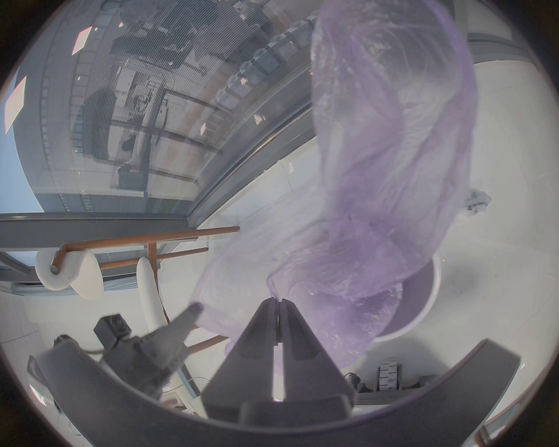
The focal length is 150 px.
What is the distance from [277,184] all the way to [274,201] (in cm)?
6.5

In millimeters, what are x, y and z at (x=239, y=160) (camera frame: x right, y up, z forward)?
(-171, 281, 622)

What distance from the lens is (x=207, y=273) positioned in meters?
0.834

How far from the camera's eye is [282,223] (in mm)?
556

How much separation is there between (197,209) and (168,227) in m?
0.214

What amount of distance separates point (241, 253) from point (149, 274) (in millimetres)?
390

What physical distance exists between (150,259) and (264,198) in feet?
1.572

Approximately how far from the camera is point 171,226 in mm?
804

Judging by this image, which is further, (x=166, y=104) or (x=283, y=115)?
(x=283, y=115)

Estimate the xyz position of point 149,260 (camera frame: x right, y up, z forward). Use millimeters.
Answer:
(-438, -120, 405)

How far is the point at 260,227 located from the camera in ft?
2.021

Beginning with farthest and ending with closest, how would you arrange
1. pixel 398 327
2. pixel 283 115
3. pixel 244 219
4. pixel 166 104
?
1. pixel 244 219
2. pixel 283 115
3. pixel 166 104
4. pixel 398 327

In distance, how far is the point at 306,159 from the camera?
501mm

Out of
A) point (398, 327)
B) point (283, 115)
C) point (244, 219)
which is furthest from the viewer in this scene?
point (244, 219)

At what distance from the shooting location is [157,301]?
0.365m

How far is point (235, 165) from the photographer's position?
636 millimetres

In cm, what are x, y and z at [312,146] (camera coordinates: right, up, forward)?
(11.8, 27.3, 48.6)

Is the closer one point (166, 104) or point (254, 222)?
point (166, 104)

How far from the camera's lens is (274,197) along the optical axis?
0.574 metres

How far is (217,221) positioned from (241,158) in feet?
1.211

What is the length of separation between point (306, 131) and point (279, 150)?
119mm

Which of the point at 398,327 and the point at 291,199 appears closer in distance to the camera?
the point at 398,327

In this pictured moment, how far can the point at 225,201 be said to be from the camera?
74.4 centimetres
